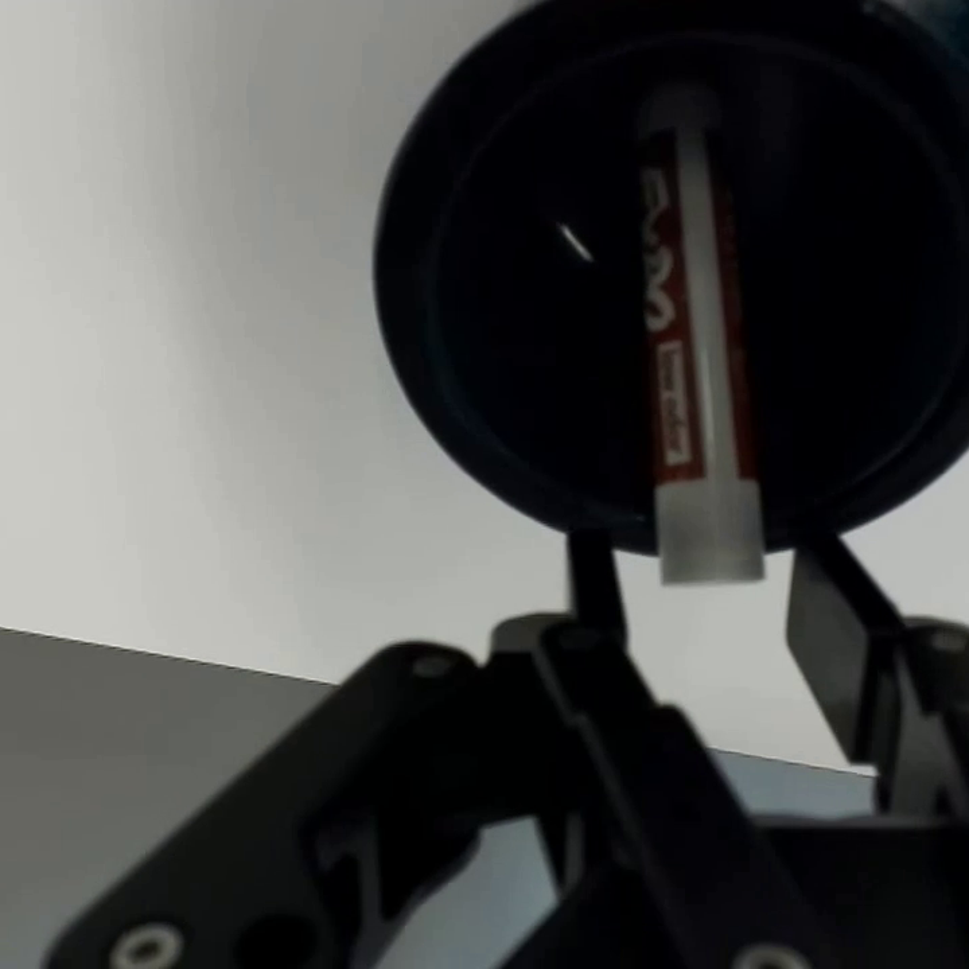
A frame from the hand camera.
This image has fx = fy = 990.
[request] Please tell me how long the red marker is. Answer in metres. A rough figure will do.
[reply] approx. 0.09 m
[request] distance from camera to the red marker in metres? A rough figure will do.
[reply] approx. 0.17 m
